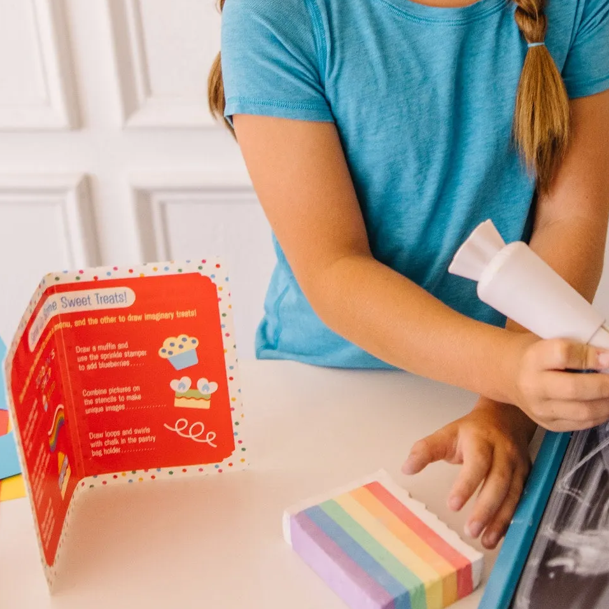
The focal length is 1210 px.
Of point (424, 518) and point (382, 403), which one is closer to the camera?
point (424, 518)

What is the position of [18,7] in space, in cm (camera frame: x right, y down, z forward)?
(-36, -37, 150)

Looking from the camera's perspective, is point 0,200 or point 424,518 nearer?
point 424,518

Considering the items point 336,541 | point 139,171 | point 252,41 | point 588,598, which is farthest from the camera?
point 139,171

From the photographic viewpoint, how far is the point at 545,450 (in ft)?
2.86

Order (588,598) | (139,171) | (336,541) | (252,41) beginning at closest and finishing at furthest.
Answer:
(588,598) → (336,541) → (252,41) → (139,171)

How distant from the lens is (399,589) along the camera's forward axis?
774mm

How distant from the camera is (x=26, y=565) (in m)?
0.87

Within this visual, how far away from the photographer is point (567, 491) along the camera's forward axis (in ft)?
2.62

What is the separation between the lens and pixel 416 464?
900 mm

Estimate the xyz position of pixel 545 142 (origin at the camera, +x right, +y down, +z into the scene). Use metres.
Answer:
(0.21, -0.14, 1.02)

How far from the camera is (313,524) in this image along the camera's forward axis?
0.84 m

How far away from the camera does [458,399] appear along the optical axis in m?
1.01

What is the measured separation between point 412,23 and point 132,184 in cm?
67

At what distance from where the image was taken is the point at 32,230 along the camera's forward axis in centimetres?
168

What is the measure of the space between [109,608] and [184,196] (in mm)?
839

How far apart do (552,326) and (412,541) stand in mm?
174

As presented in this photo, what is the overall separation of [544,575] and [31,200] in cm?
109

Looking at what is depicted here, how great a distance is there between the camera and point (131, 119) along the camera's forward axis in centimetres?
154

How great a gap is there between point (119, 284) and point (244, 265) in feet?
2.46

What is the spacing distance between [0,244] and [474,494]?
1001 millimetres

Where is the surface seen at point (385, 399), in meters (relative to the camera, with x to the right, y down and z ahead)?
(0.07, 0.08, 1.02)

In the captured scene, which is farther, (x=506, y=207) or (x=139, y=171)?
(x=139, y=171)
